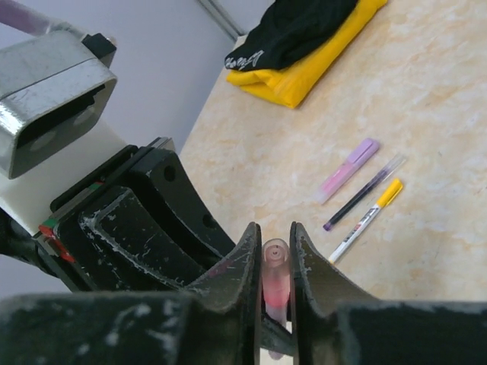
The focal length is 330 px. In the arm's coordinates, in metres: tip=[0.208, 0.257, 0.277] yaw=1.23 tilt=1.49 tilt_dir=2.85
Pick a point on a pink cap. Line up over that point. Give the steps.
Pink cap: pixel (364, 151)
Where the gripper would land: (427, 329)
Error right in the picture ≈ -0.024 m
Error up in the picture ≈ 0.229 m
Picture right, in the arm's axes = (cos(yaw), sin(yaw)) = (cos(1.23), sin(1.23)) = (0.334, 0.942)
Picture up, in the arm's axes = (-sin(yaw), cos(yaw)) = (-0.942, 0.334)
Move = error right × picture right + error up × picture up = -0.024 × (0.334, 0.942) + 0.229 × (-0.942, 0.334) = (-0.224, 0.054) m
New position = tip + move = (0.208, 0.257) + (-0.224, 0.054) = (-0.016, 0.311) m
Distance to move = √((-0.224)² + 0.054²) = 0.230 m
Already lined up (within 0.02 m)? 0.230 ≥ 0.02, so no
